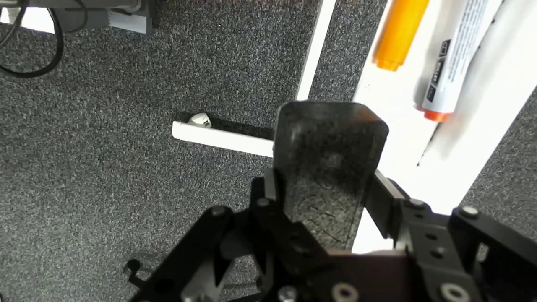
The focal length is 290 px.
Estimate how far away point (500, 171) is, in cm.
112.0
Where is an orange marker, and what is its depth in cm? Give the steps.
Position in the image: (400, 36)
Endpoints: (384, 26), (414, 38)
Size in the image = √((414 − 384)² + (38 − 26)²) = 32 px
Physical size ≈ 1.9 cm
Depth = focal length × physical size ÷ size in the image = 290 × 1.9 ÷ 32 = 17.2 cm
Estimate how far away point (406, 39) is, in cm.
16.4
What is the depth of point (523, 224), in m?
1.237
